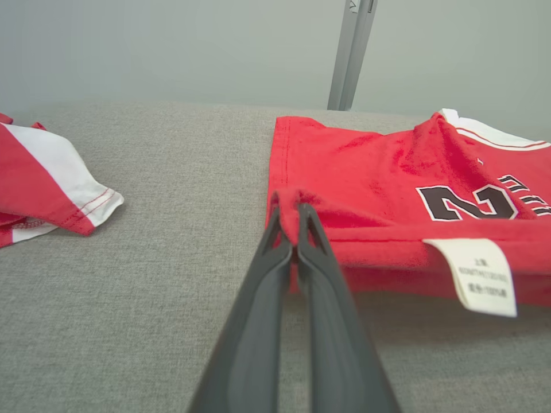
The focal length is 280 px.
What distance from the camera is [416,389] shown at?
14.4cm

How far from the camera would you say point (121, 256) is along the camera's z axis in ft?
0.61

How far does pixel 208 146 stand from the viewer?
0.941ft

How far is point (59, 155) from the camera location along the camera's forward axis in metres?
0.21

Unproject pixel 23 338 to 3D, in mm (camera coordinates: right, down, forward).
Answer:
(-133, 70, 149)

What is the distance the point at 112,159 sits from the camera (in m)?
0.26

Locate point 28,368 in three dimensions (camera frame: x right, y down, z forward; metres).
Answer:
(-0.123, 0.081, 0.140)

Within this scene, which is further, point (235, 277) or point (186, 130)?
point (186, 130)

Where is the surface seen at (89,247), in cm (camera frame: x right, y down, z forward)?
(-12.4, 2.7, 19.0)

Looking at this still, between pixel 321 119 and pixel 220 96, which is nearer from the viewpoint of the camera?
pixel 321 119

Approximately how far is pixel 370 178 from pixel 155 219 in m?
0.18

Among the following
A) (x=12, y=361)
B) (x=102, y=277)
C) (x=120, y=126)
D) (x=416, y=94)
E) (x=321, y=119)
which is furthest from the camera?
(x=416, y=94)

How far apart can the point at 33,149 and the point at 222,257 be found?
0.17 metres

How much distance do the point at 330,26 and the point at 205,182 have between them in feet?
1.53

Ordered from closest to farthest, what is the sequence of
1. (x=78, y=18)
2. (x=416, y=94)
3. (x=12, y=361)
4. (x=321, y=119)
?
(x=12, y=361), (x=321, y=119), (x=78, y=18), (x=416, y=94)

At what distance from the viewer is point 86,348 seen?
0.487 feet

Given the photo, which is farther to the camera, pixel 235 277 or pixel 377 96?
pixel 377 96

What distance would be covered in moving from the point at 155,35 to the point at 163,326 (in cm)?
57.0

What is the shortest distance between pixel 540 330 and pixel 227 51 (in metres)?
0.60

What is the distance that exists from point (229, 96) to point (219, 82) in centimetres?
3.3

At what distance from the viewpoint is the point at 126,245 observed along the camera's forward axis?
193 mm

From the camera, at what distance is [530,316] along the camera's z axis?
0.563 ft

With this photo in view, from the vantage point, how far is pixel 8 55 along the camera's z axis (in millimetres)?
539
